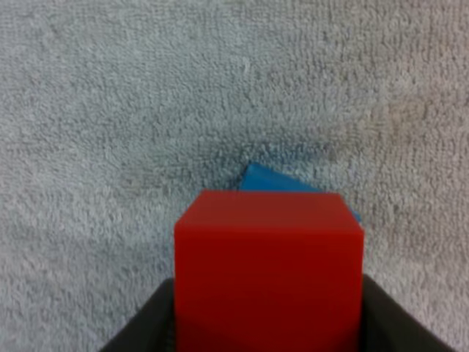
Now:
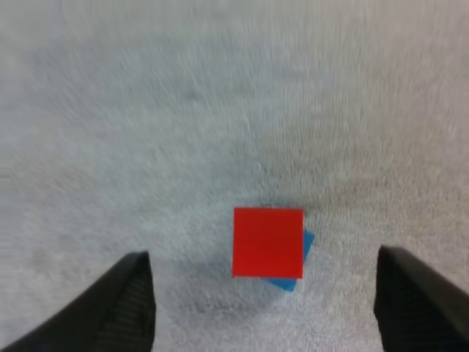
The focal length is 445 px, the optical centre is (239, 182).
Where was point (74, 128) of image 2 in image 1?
out of view
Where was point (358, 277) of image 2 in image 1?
[415, 263]
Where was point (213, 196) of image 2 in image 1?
[160, 124]
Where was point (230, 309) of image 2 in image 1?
hidden
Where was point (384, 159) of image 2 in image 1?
out of view
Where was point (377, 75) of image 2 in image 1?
out of view
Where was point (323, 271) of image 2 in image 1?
hidden
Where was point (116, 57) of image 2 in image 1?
out of view
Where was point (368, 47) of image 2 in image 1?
out of view
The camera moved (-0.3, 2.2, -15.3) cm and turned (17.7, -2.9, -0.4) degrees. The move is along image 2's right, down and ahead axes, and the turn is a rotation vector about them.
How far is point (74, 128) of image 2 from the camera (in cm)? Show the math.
Same point in image 1: out of view, so can't triangulate
Depth ≈ 34.2 cm
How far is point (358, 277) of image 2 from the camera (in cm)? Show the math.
Same point in image 1: (415, 263)
Lens distortion: small
With the camera's turn undone = (415, 263) rotated by (-17.7, 2.9, 0.4) degrees = (463, 424)
Disparity in y = 424 - 277 = 147 px
Pixels from centre = 424 - 182 = 242 px
Depth = (focal length * move down - pixels from centre * move ahead) / disparity = (445 * 2.2 - 242 * (-15.3)) / 147 = (979 - (-3702.6)) / 147 = 4681.6 / 147 = 31.8 cm
